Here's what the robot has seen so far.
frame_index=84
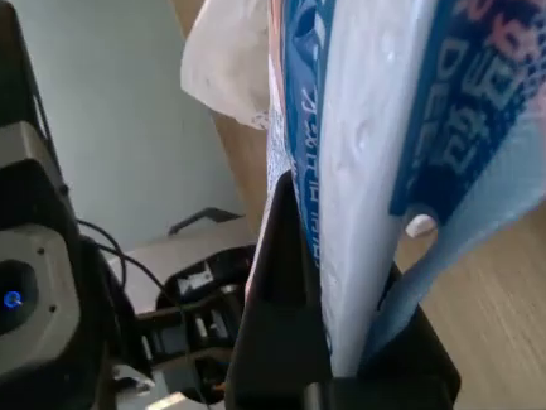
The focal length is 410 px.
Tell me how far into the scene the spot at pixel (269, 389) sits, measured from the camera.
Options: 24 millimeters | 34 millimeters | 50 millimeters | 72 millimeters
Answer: 72 millimeters
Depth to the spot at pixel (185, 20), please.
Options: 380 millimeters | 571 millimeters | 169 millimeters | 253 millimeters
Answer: 571 millimeters
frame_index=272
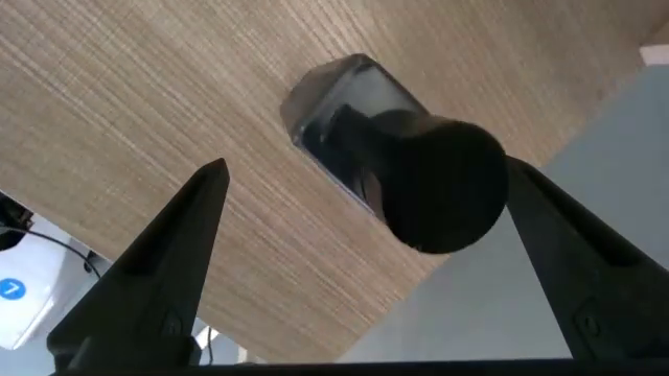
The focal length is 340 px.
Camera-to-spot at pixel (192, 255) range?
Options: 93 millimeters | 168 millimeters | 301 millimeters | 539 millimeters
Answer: 93 millimeters
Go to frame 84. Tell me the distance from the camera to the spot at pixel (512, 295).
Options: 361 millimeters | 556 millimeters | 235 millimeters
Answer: 361 millimeters
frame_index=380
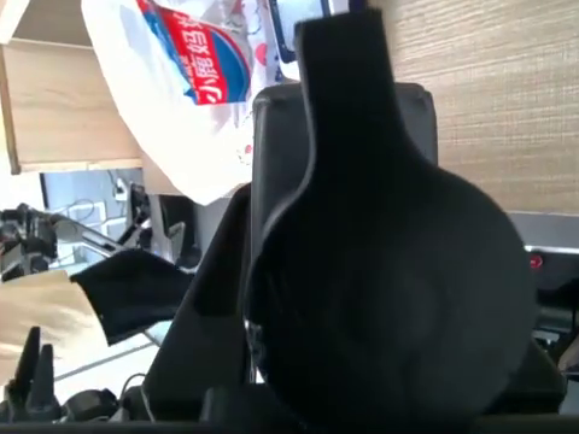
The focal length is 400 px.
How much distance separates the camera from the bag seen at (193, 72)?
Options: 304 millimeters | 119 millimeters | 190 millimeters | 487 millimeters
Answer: 487 millimeters
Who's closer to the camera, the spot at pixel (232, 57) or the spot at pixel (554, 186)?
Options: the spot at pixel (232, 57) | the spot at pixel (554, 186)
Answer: the spot at pixel (554, 186)
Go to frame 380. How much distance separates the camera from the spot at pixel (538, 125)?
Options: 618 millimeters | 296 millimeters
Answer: 296 millimeters
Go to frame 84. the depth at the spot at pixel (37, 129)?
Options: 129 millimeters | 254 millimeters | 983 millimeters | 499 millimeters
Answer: 499 millimeters
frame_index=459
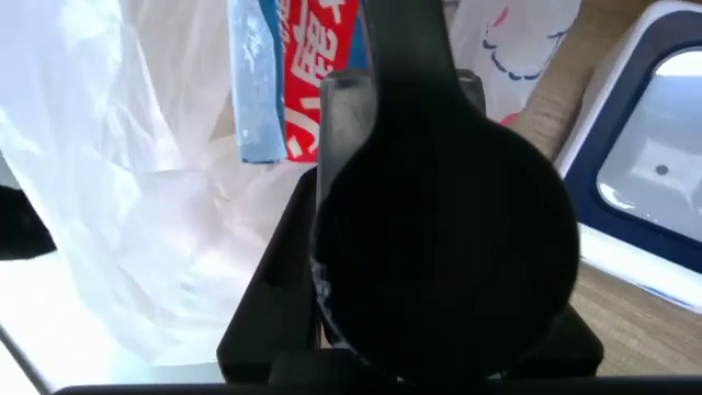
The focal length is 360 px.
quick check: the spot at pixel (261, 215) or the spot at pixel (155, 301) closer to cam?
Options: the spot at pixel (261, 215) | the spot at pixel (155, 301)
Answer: the spot at pixel (155, 301)
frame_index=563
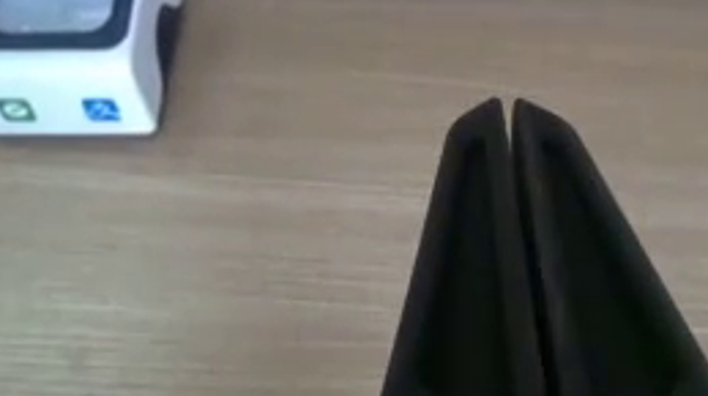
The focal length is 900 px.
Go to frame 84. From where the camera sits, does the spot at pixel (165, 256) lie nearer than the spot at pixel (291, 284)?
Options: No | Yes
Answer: No
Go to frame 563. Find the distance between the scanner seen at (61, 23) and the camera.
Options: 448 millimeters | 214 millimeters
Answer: 448 millimeters
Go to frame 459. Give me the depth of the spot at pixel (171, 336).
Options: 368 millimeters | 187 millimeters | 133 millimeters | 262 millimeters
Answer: 187 millimeters
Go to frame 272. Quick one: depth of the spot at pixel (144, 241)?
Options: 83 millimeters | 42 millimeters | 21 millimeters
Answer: 83 millimeters
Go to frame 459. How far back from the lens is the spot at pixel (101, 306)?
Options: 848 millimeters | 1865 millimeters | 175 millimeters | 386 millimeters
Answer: 175 millimeters
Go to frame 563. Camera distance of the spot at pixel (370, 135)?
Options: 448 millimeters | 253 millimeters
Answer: 448 millimeters
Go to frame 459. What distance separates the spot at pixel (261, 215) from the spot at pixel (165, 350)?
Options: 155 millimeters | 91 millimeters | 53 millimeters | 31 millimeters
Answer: 91 millimeters
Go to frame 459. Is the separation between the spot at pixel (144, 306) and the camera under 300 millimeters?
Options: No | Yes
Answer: Yes
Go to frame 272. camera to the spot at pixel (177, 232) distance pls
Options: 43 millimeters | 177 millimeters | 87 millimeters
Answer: 87 millimeters
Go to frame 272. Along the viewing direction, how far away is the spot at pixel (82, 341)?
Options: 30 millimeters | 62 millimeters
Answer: 62 millimeters
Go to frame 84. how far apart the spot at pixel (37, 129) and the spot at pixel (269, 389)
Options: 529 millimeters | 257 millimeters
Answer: 529 millimeters
